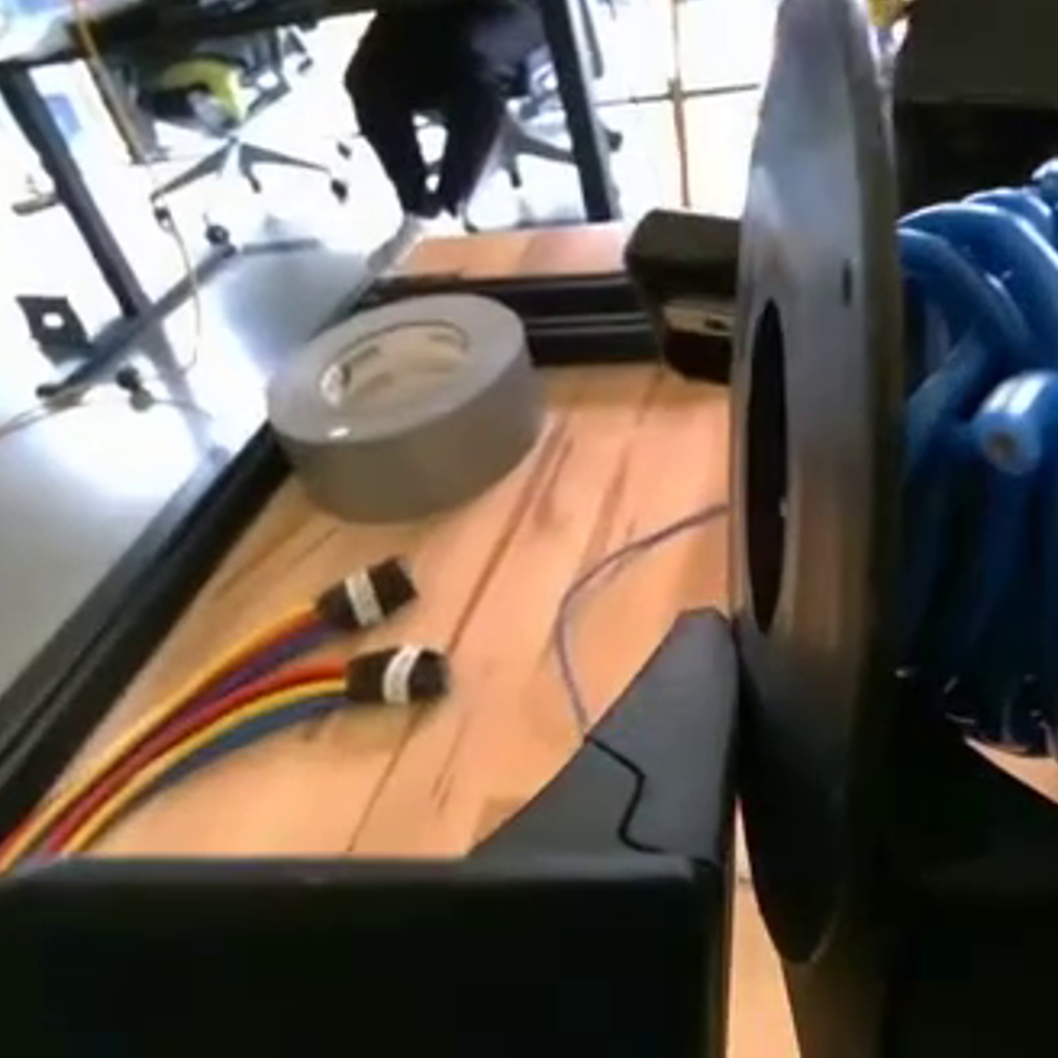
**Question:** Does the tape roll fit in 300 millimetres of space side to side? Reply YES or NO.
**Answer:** YES.

